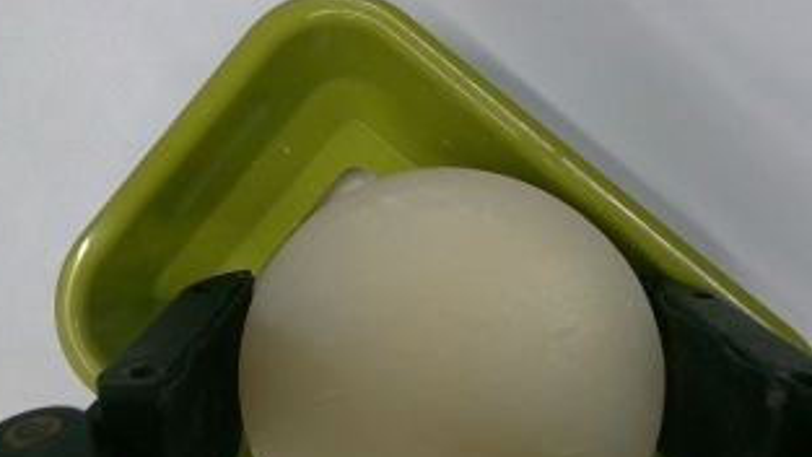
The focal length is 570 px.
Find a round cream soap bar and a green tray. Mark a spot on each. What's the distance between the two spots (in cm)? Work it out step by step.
Round cream soap bar: at (452, 380), depth ≈ 7.7 cm
Green tray: at (338, 92), depth ≈ 12.3 cm
Difference across the image ≈ 5.7 cm
Depth difference = 12.3 - 7.7 = 4.6 cm
Distance = √(difference across the image² + depth difference²) = √(5.7² + 4.6²) = 7.3 cm
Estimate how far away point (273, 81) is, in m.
0.111
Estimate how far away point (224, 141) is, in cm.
11.1
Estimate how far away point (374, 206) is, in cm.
8.3
